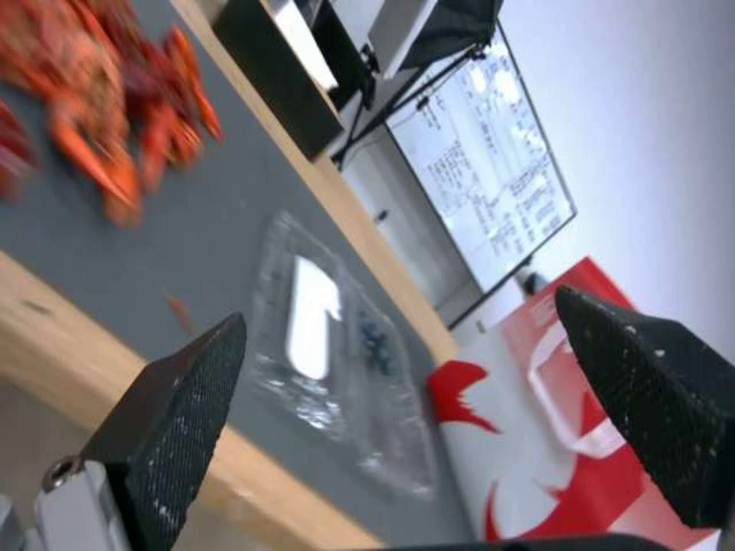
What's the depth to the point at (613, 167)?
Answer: About 2.84m.
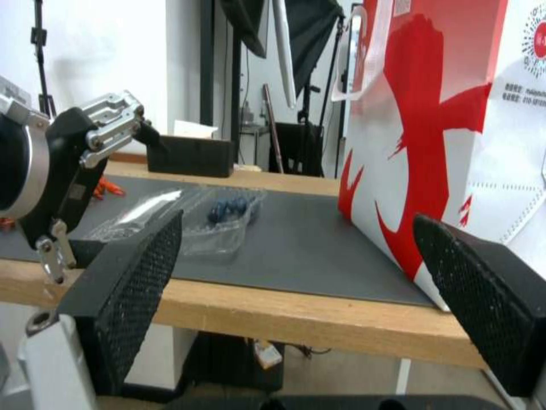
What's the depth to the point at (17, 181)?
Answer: About 0.19m.
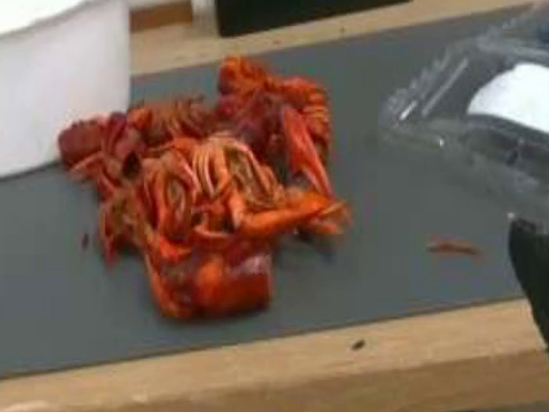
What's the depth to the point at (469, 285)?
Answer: About 0.30m.
